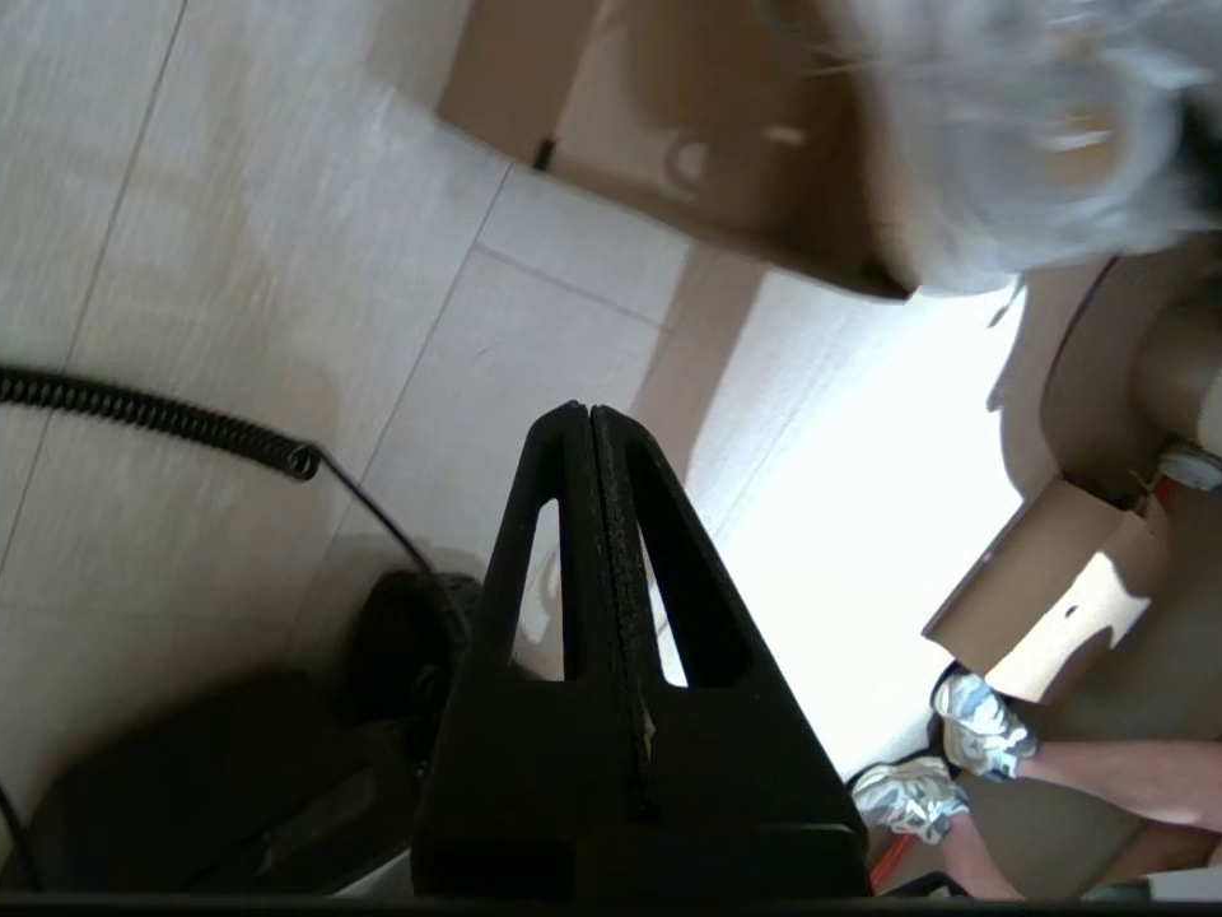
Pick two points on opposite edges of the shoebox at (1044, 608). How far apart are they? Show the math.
Actual size ≈ 25.8 cm
Edge pixels: (986, 679), (1126, 510)
Apparent size = √((1126 - 986)² + (679 - 510)²) = 219 px
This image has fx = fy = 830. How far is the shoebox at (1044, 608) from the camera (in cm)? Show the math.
Distance = focal length × actual size / apparent size = 830 × 25.8 / 219 = 97.8 cm
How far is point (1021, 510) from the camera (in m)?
1.03
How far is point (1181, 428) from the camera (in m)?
0.97
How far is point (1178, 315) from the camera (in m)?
0.93
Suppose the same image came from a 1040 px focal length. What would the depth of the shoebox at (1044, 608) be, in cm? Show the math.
Distance = focal length × actual size / apparent size = 1040 × 25.8 / 219 = 122.5 cm
